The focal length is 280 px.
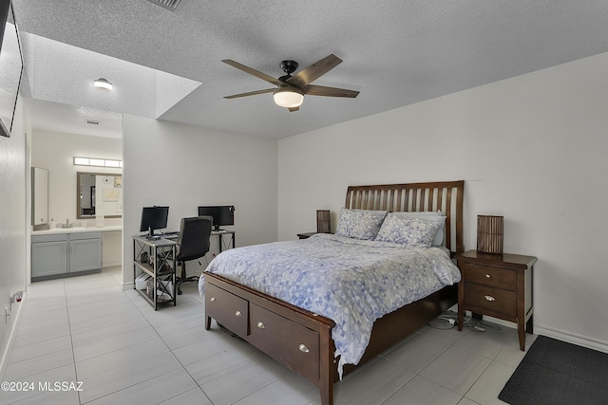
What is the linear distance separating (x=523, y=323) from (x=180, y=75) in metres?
3.93

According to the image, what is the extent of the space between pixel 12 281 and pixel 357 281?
3.19m

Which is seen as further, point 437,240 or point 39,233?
point 39,233

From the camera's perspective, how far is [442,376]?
2096 mm

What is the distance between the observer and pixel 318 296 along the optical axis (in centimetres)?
187

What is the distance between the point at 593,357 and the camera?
7.70ft

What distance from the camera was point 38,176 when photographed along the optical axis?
472 centimetres

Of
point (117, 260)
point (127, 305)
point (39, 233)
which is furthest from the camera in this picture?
point (117, 260)

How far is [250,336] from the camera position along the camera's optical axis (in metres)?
2.33

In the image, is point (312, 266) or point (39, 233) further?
point (39, 233)

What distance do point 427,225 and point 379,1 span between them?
219 centimetres

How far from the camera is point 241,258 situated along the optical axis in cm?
264

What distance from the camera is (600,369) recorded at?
2164 millimetres

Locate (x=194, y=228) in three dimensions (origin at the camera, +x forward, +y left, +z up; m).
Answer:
(3.85, 1.49, -0.35)

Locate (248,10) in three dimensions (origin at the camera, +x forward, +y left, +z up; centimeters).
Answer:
(192, 38, 129)

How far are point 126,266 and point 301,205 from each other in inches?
117

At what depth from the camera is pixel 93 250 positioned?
4973mm

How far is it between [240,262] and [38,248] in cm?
407

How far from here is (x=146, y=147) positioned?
14.2 feet

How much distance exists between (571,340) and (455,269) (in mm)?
1134

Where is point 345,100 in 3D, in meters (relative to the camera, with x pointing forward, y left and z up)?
(3.57, -0.52, 1.29)

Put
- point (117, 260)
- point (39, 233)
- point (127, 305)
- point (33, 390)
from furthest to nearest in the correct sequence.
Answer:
1. point (117, 260)
2. point (39, 233)
3. point (127, 305)
4. point (33, 390)

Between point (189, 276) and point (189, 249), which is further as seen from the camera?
point (189, 276)
